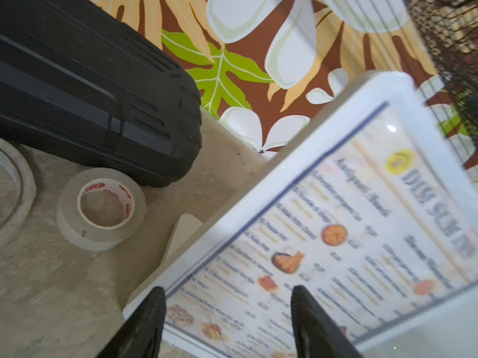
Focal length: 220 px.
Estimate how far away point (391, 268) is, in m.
0.139
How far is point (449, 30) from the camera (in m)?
0.302
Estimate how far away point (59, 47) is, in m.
0.161
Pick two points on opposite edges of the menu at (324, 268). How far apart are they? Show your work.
Real size ~ 19.0 cm
Edge pixels: (210, 346), (444, 187)
Apparent size = sqrt((444 - 210)**2 + (346 - 187)**2) = 283 px
